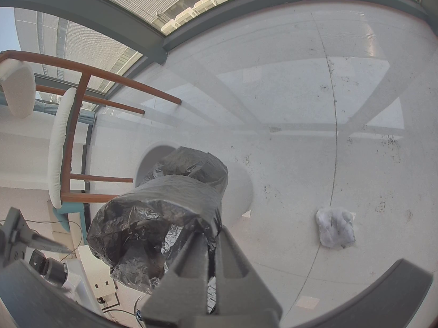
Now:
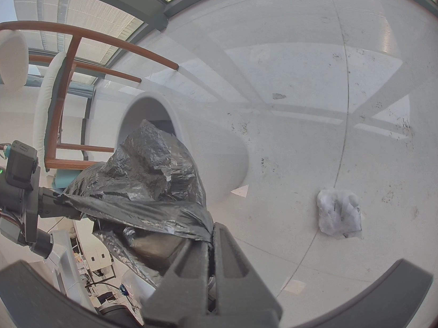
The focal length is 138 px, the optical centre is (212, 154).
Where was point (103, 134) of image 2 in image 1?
[105, 162]
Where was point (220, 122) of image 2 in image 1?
[224, 154]
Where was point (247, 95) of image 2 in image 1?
[247, 129]
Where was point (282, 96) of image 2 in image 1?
[278, 129]
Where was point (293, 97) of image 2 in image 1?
[288, 129]
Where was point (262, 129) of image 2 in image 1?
[262, 159]
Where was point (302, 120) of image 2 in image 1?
[297, 149]
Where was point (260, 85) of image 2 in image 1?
[258, 119]
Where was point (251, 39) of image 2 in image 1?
[247, 75]
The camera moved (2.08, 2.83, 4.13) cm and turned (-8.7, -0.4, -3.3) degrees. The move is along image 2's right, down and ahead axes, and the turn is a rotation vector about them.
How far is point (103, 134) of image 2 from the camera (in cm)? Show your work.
In image 1: (105, 162)
Lens distortion: too large to triangulate
Estimated depth ≈ 114.7 cm
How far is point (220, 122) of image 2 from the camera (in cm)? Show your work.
In image 1: (224, 154)
Lens distortion: small
Corrected for the turn = (224, 154) rotated by (8.7, 0.4, 3.3) degrees = (226, 134)
Parallax in y = 134 - 122 = 12 px
Pixels from centre = 134 - 154 = -20 px
Depth = (focal length · move down - pixels from centre · move ahead) / parallax = (138 · 2.83 - (-20) · 4.13) / 12 = (390.54 - (-82.6)) / 12 = 473.14 / 12 = 39.4 cm
